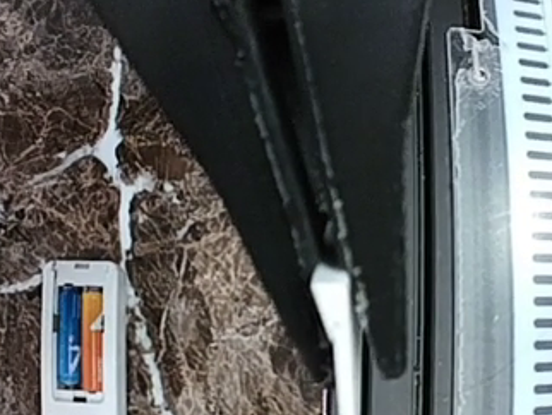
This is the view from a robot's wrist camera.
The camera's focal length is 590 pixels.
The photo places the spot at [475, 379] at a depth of 254 millimetres.
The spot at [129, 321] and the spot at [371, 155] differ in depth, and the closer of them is the spot at [371, 155].
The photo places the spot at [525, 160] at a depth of 283 millimetres.
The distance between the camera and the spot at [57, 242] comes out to 271 millimetres.
